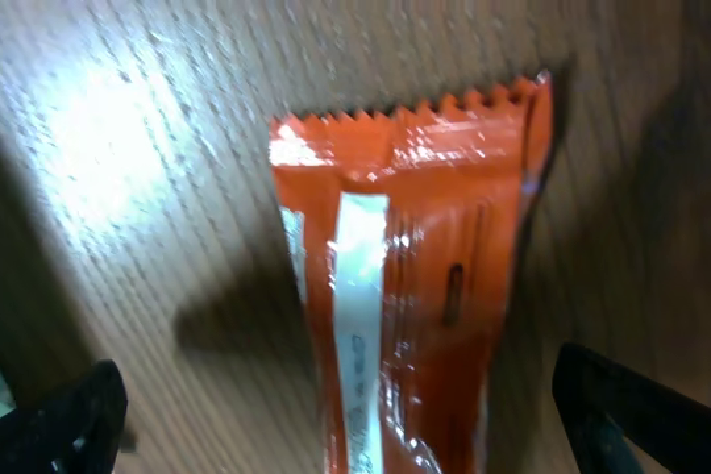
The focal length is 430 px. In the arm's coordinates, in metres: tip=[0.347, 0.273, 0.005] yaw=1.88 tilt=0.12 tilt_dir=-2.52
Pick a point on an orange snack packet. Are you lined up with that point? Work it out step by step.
Orange snack packet: at (418, 285)
Where the gripper would land: (327, 391)
Error right in the picture ≈ 0.017 m
Error up in the picture ≈ 0.028 m
Picture right, in the arm's axes = (cos(yaw), sin(yaw)) = (cos(1.88), sin(1.88)) = (-0.304, 0.953)
Picture up, in the arm's axes = (-sin(yaw), cos(yaw)) = (-0.953, -0.304)
Move = error right × picture right + error up × picture up = 0.017 × (-0.304, 0.953) + 0.028 × (-0.953, -0.304) = (-0.032, 0.008) m
Target = tip + move = (0.347, 0.273) + (-0.032, 0.008) = (0.315, 0.281) m
Distance to move = √((-0.032)² + 0.008²) = 0.033 m
Lined up (within 0.02 m)? 0.033 ≥ 0.02, so no
